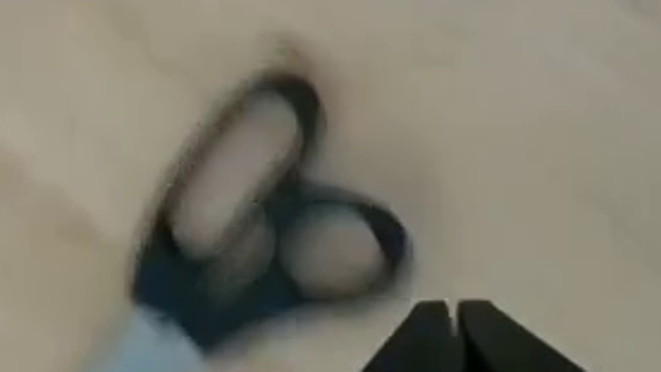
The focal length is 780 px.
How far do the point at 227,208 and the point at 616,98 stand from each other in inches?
4.37

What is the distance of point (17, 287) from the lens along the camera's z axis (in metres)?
0.22

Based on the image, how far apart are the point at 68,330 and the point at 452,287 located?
4.29 inches

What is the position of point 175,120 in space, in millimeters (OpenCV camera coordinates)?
(-42, -18, 216)

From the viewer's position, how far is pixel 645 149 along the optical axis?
211 millimetres

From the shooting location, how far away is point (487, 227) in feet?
0.71

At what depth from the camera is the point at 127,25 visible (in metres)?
0.21

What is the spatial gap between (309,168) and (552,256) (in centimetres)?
7.2

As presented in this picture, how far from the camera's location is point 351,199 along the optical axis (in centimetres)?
21.6

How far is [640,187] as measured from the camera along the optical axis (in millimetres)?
213

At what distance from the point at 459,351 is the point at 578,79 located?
0.467 ft

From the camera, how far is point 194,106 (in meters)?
0.21

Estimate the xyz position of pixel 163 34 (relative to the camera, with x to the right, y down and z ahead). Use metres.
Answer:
(-0.044, -0.041, 0.213)

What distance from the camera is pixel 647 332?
0.22 metres

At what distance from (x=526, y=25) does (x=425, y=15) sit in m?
0.03

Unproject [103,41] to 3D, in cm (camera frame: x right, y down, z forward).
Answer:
(-6.0, -3.9, 21.4)

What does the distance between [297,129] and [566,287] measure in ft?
0.29

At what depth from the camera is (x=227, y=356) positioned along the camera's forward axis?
221 millimetres
